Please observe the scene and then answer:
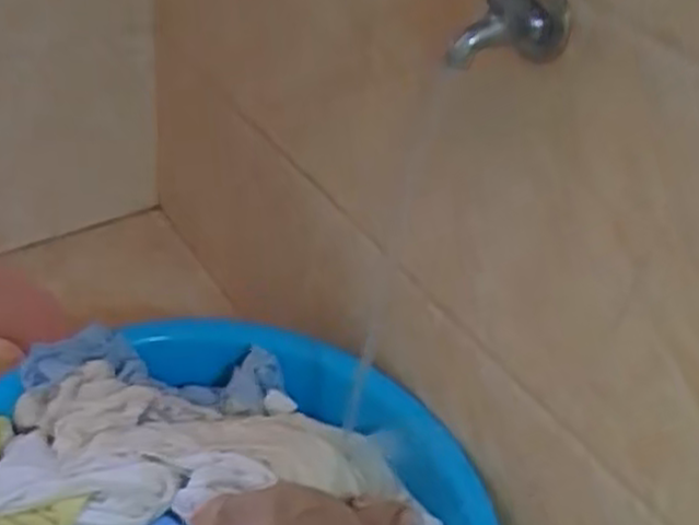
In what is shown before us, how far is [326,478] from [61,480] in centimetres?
22.0

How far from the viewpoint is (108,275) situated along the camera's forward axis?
113.4cm

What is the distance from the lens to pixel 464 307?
711mm

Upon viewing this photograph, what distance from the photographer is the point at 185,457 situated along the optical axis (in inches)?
27.68

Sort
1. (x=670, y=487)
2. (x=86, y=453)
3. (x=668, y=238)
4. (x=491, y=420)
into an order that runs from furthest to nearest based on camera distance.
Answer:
(x=491, y=420), (x=86, y=453), (x=670, y=487), (x=668, y=238)

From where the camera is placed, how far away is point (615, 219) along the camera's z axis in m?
0.564

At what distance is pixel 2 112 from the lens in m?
1.038

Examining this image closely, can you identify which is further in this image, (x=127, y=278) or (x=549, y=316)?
(x=127, y=278)

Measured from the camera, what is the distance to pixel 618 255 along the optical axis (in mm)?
568

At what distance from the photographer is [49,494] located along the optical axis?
65.2 cm

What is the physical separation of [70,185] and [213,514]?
0.696 meters

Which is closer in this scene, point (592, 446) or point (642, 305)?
point (642, 305)

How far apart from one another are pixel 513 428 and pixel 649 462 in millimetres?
123

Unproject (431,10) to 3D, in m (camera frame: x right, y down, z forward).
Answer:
(0.060, -0.187, 0.638)

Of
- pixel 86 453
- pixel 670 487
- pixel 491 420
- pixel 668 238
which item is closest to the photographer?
pixel 668 238

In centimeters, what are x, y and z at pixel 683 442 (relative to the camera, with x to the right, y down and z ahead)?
(22.2, 12.0, 57.9)

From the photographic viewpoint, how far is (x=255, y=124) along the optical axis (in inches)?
43.68

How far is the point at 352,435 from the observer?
31.80 inches

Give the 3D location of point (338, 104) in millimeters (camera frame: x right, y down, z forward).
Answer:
(-12, -170, 919)

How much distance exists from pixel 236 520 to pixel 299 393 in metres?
0.209

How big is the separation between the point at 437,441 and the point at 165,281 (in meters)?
0.515

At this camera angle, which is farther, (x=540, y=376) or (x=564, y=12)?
(x=540, y=376)

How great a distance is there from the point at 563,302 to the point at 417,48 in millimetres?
241
